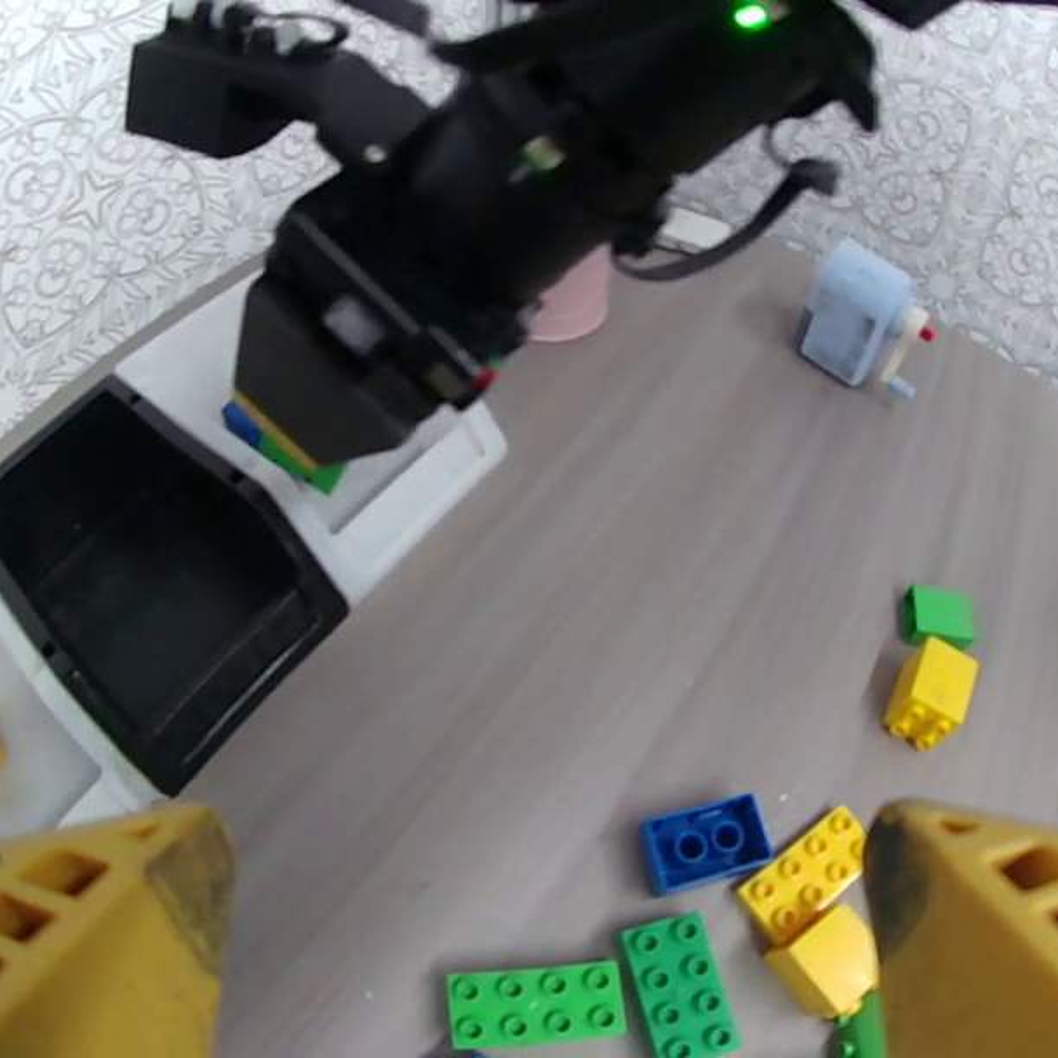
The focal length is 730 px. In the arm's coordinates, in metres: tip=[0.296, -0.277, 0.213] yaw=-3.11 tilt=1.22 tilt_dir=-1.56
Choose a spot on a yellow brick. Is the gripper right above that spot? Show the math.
Yellow brick: at (926, 710)
Where the gripper would land: (514, 973)
Offset right in the picture: about 0.188 m
Offset up in the picture: about 0.099 m
Picture right, in the arm's axes = (cos(yaw), sin(yaw)) = (cos(-3.11), sin(-3.11)) = (-1.000, -0.032)
Picture up, in the arm's axes = (-sin(yaw), cos(yaw)) = (0.032, -1.000)
Move = offset right * picture right + offset up * picture up = 0.188 * (-1.000, -0.032) + 0.099 * (0.032, -1.000) = (-0.185, -0.105) m
Target = tip + move = (0.296, -0.277) + (-0.185, -0.105) = (0.111, -0.382) m
Distance to move = sqrt((-0.185)^2 + (-0.105)^2) = 0.213 m
Lined up (within 0.02 m)? 0.213 >= 0.02, so no
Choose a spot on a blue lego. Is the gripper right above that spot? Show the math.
Blue lego: at (709, 843)
Where the gripper would land: (514, 973)
Offset right in the picture: about 0.078 m
Offset up in the picture: about 0.052 m
Picture right, in the arm's axes = (cos(yaw), sin(yaw)) = (cos(-3.11), sin(-3.11)) = (-1.000, -0.032)
Picture up, in the arm's axes = (-sin(yaw), cos(yaw)) = (0.032, -1.000)
Move = offset right * picture right + offset up * picture up = 0.078 * (-1.000, -0.032) + 0.052 * (0.032, -1.000) = (-0.076, -0.054) m
Target = tip + move = (0.296, -0.277) + (-0.076, -0.054) = (0.220, -0.331) m
Distance to move = sqrt((-0.076)^2 + (-0.054)^2) = 0.093 m
Lined up (within 0.02 m)? 0.093 >= 0.02, so no
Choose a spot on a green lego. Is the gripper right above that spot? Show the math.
Green lego: at (676, 975)
Where the gripper would land: (514, 973)
Offset right in the picture: about 0.061 m
Offset up in the picture: about -0.004 m
Picture right, in the arm's axes = (cos(yaw), sin(yaw)) = (cos(-3.11), sin(-3.11)) = (-1.000, -0.032)
Picture up, in the arm's axes = (-sin(yaw), cos(yaw)) = (0.032, -1.000)
Move = offset right * picture right + offset up * picture up = 0.061 * (-1.000, -0.032) + (-0.004) * (0.032, -1.000) = (-0.061, 0.002) m
Target = tip + move = (0.296, -0.277) + (-0.061, 0.002) = (0.235, -0.275) m
Distance to move = sqrt((-0.061)^2 + 0.002^2) = 0.061 m
Lined up (within 0.02 m)? 0.061 >= 0.02, so no
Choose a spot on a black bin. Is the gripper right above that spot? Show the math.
Black bin: at (167, 592)
Where the gripper would land: (514, 973)
Offset right in the picture: about -0.182 m
Offset up in the picture: about 0.173 m
Picture right, in the arm's axes = (cos(yaw), sin(yaw)) = (cos(-3.11), sin(-3.11)) = (-1.000, -0.032)
Picture up, in the arm's axes = (-sin(yaw), cos(yaw)) = (0.032, -1.000)
Move = offset right * picture right + offset up * picture up = -0.182 * (-1.000, -0.032) + 0.173 * (0.032, -1.000) = (0.188, -0.167) m
Target = tip + move = (0.296, -0.277) + (0.188, -0.167) = (0.484, -0.444) m
Distance to move = sqrt(0.188^2 + (-0.167)^2) = 0.251 m
Lined up (within 0.02 m)? 0.251 >= 0.02, so no
